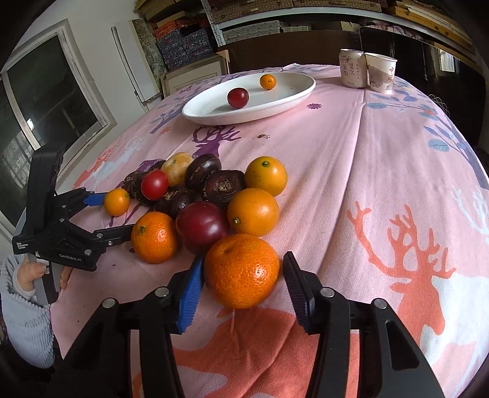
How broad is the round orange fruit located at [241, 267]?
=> Just about 4.3 centimetres.
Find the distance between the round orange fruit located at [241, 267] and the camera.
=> That's 9.4 centimetres.
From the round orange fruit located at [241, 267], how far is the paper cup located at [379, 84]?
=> Best guess: 43.0 centimetres.
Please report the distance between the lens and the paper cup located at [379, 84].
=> Its depth is about 25.1 centimetres.
